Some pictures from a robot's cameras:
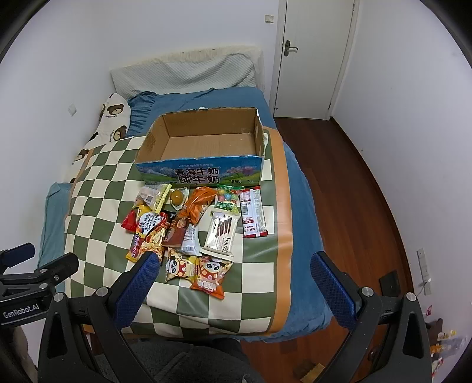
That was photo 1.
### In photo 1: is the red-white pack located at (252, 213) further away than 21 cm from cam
yes

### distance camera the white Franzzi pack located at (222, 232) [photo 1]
about 44.1 cm

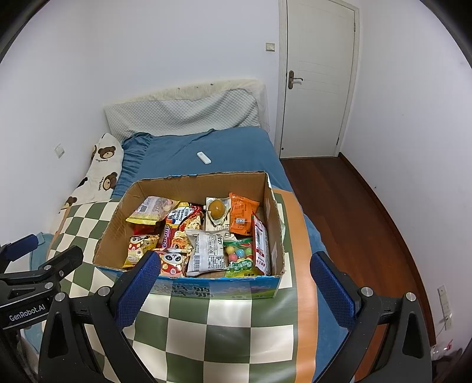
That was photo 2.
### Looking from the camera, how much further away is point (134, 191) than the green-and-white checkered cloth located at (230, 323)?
about 14.3 cm

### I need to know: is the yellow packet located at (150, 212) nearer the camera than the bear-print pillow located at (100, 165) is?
yes

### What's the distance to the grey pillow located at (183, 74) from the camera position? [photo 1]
about 141.9 cm

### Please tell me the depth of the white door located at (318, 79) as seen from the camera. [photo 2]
about 136.6 cm

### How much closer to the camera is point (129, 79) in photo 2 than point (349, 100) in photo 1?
42.0 cm

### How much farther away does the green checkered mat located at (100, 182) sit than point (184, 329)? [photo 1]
about 15.7 cm

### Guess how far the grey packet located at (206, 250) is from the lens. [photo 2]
about 32.5 cm

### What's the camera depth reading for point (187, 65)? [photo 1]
about 135.6 cm

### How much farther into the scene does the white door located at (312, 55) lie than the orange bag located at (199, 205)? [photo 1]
about 87.5 cm

